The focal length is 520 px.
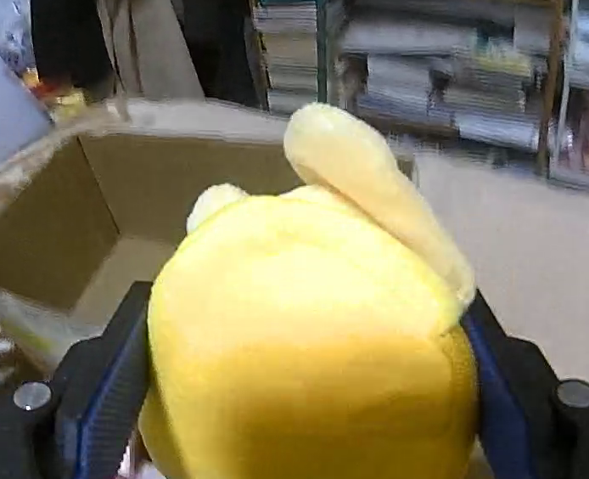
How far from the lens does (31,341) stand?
0.296 metres

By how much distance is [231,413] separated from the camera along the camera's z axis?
0.093 metres

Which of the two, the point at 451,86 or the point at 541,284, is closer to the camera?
the point at 541,284

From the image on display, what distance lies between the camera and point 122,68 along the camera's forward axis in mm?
1194

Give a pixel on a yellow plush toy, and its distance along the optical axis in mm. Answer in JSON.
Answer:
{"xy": [307, 400], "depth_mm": 91}

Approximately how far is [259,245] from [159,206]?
29.9cm

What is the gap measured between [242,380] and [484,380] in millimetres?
45

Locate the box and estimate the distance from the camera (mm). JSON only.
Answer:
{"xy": [86, 222], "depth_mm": 381}

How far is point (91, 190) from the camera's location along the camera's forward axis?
14.93 inches

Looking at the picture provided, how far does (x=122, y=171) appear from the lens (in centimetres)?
36.7

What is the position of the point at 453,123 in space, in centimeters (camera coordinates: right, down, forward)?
(34.7, -24.6, 108.4)

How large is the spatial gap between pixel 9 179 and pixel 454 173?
19.87 inches

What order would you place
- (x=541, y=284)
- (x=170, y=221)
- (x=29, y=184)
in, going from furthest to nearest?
(x=170, y=221) > (x=541, y=284) > (x=29, y=184)

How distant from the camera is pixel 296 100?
1.206 m

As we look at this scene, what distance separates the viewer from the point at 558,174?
100.6cm

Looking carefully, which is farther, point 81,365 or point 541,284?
point 541,284

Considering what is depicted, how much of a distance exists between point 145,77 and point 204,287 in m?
1.247

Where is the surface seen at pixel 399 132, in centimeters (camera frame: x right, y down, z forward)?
(24.6, -24.6, 119.1)

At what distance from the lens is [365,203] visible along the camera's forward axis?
0.102 m
